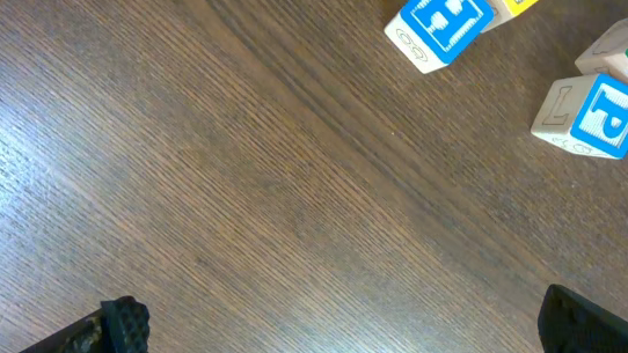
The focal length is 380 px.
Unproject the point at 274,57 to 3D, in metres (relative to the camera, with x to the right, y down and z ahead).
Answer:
(-0.019, -0.058, 0.185)

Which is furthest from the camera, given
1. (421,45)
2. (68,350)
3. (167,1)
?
(167,1)

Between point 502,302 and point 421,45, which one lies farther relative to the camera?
point 502,302

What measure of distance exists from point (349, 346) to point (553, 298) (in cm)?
14.4

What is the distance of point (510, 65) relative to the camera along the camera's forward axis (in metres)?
0.187

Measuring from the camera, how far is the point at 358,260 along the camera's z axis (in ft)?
0.657

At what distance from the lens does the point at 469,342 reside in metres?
0.209

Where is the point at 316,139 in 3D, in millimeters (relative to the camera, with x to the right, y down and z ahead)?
(2, -19, 191)

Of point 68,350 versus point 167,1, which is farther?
point 167,1

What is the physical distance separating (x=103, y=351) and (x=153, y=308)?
135mm

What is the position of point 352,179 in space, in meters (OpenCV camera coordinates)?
(0.020, 0.002, 0.194)

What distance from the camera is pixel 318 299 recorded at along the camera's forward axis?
0.666 ft

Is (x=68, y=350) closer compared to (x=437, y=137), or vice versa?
(x=68, y=350)

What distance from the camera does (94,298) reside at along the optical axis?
7.89 inches

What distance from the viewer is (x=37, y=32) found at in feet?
0.594

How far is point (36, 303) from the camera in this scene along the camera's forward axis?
20.0 cm

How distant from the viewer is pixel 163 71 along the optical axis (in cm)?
18.5

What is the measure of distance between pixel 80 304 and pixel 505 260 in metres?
0.230

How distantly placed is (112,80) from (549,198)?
0.762ft

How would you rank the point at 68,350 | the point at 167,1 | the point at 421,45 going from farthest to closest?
the point at 167,1, the point at 421,45, the point at 68,350

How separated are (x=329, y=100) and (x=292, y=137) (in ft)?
0.086

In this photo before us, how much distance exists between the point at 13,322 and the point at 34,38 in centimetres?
14.5

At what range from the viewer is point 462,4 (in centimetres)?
15.4
